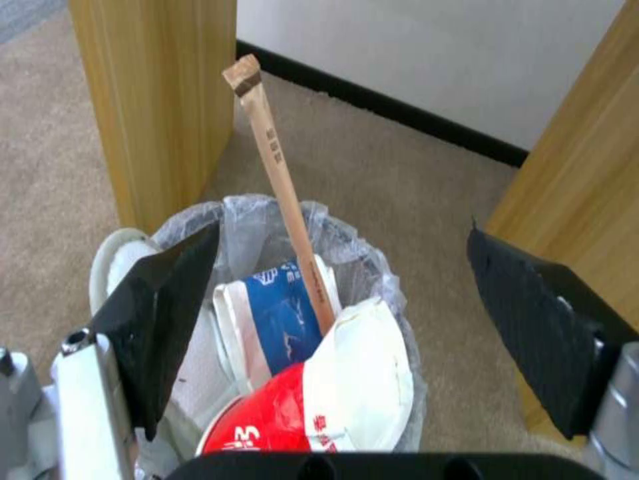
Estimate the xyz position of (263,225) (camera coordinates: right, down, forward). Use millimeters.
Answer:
(-53, -12, 306)

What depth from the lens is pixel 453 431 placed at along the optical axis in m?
0.518

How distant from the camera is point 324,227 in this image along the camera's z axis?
277mm

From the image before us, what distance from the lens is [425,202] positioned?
0.799m

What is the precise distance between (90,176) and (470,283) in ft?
2.578

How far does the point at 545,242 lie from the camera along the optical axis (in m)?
0.537

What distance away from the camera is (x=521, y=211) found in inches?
24.07

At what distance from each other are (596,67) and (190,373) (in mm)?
655

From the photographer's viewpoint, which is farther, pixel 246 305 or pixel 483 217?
pixel 483 217

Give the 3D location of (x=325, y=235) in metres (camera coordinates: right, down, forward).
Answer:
(0.006, -0.004, 0.279)

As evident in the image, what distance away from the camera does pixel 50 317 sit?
47.5 cm

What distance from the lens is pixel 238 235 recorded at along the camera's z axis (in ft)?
0.984

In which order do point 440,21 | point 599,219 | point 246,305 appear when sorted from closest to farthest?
point 246,305 < point 599,219 < point 440,21

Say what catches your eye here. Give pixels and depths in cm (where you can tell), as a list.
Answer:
- blue-white paper cup [279, 313]: 27.4 cm
- wooden stick [283, 181]
- crinkled clear bag [373, 264]
- red-and-white wrapper [333, 406]

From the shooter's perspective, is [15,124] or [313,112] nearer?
[15,124]

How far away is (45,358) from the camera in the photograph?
44.5 cm

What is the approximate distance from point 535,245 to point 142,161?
639 millimetres

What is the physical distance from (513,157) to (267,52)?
729mm
